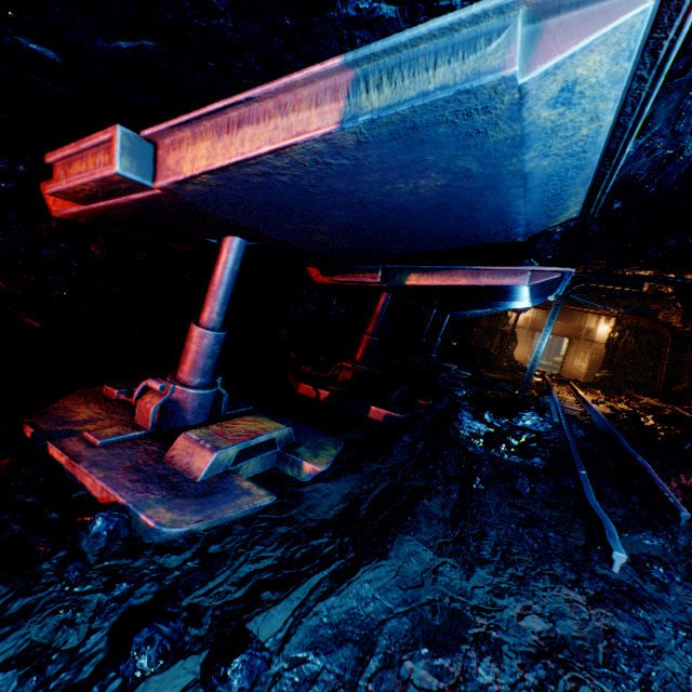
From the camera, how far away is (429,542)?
219 cm

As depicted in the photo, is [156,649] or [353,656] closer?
[156,649]

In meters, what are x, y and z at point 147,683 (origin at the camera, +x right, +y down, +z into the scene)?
(-0.63, 1.08, 1.10)

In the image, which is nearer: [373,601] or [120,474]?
[373,601]

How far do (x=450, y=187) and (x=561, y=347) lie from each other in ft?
158

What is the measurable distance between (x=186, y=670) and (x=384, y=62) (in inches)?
82.0

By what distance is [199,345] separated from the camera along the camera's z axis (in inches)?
101

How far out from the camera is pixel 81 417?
2488mm

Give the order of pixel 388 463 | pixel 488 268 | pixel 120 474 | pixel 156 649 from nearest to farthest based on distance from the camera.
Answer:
pixel 156 649 → pixel 120 474 → pixel 388 463 → pixel 488 268

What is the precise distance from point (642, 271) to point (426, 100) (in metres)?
9.65

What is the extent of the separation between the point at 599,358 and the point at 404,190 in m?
21.9

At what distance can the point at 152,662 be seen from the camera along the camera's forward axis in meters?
1.14

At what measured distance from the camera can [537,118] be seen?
1.11 meters

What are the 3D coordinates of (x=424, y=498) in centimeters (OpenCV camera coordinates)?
(61, 119, 269)

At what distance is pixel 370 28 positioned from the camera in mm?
1115

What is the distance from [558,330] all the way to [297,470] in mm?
21811

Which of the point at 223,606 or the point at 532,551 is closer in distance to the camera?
the point at 223,606

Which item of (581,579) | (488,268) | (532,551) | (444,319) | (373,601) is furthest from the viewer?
(444,319)

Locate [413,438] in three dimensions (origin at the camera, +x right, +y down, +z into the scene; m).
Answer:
(0.79, 1.09, 4.07)

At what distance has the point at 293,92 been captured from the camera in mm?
1228

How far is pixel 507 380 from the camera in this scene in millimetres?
12477

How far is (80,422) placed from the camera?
242 centimetres

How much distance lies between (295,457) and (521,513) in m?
1.93
